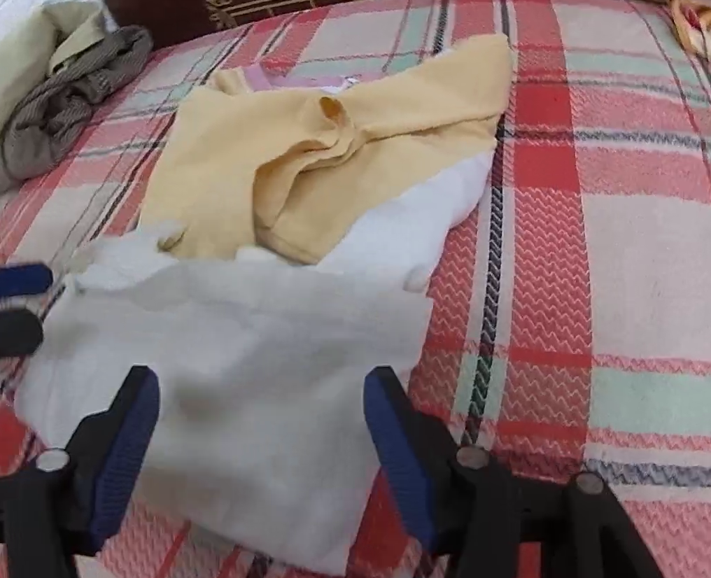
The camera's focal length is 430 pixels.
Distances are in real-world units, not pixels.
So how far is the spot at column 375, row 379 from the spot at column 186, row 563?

3.9 in

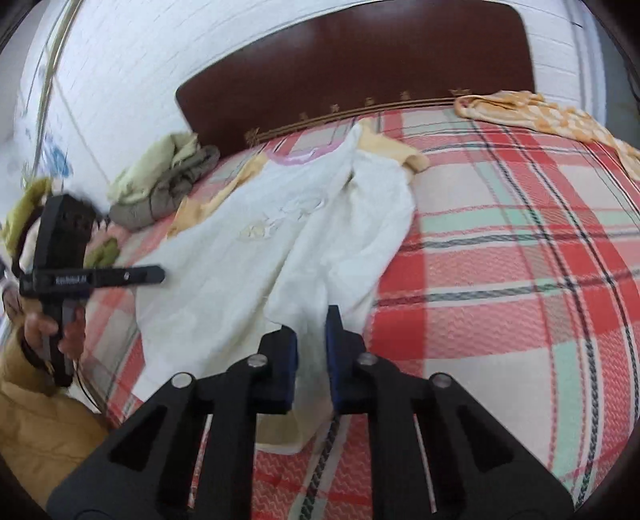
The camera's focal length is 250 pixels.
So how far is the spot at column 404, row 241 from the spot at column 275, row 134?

18.7 in

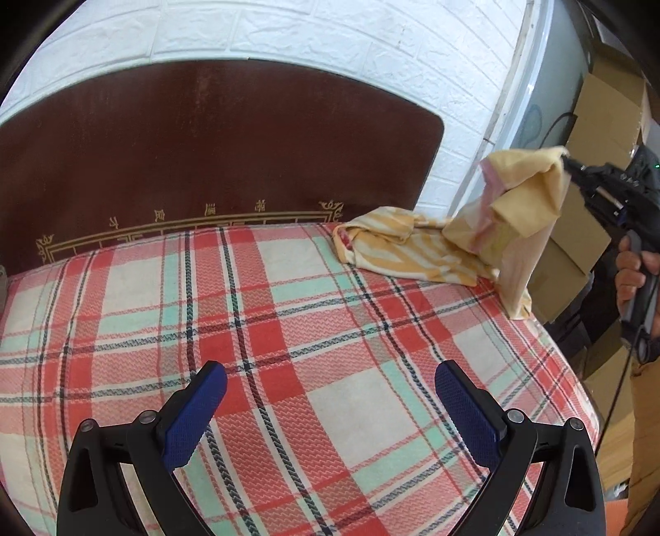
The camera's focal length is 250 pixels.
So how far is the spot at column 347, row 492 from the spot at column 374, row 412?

3.2 in

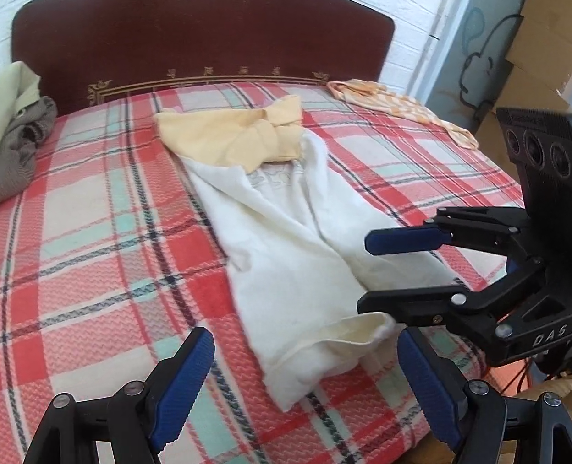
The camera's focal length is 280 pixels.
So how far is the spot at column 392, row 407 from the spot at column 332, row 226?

6.2 in

